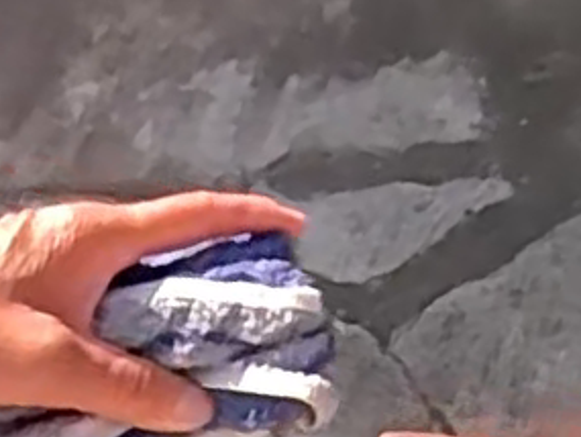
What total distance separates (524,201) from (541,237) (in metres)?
0.045

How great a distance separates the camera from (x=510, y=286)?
1.019m

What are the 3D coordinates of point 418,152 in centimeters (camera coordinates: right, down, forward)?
(11.8, -6.1, 110.2)

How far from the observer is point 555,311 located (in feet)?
3.299

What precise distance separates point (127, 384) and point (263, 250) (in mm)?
70

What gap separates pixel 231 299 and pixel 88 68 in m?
0.858

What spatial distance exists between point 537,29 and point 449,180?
0.183 meters

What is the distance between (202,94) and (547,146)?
33.3cm

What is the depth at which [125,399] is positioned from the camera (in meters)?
0.385

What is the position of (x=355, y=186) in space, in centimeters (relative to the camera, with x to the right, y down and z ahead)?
(6.0, -2.9, 110.8)

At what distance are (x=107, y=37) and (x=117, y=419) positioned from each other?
881mm

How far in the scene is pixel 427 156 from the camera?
1.099 meters

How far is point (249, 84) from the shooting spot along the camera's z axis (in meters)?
1.172

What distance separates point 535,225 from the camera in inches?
41.18

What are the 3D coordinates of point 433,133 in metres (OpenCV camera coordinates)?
(0.132, -0.079, 1.109)

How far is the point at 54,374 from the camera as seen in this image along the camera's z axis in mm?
373

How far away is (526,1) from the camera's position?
1.163 m

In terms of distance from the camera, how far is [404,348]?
3.370 feet
